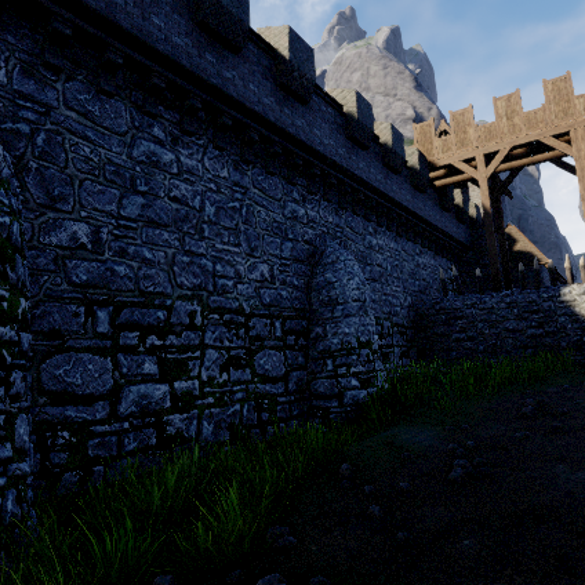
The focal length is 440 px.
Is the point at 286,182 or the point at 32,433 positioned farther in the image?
the point at 286,182

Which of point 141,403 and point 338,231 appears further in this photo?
point 338,231

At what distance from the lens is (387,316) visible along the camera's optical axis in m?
17.8

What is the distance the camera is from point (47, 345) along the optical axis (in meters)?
7.47

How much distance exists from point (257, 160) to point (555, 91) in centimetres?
1443

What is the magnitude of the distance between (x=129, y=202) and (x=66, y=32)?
3117mm

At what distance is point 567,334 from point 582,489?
12321mm

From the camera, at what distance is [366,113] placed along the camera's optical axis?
1604 cm

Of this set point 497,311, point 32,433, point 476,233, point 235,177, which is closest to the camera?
point 32,433

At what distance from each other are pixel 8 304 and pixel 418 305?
17270 millimetres

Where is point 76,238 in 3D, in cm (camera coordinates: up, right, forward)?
(99, -381, 799)

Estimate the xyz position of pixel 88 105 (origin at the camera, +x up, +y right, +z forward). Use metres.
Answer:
(3.58, -3.85, 8.39)

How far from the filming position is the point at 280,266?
12.6m

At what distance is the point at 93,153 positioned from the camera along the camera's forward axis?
8369 mm

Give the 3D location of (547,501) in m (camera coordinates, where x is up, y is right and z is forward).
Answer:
(-2.66, 3.28, 5.69)

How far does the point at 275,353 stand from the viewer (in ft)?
39.3

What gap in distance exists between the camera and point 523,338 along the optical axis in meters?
17.1

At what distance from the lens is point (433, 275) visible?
75.3 feet

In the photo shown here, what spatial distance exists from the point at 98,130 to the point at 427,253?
17.7 meters

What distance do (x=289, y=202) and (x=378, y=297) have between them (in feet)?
20.2

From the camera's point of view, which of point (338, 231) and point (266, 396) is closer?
point (266, 396)

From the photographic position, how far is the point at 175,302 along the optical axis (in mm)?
9559

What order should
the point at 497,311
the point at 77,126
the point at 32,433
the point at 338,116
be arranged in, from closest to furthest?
1. the point at 32,433
2. the point at 77,126
3. the point at 338,116
4. the point at 497,311
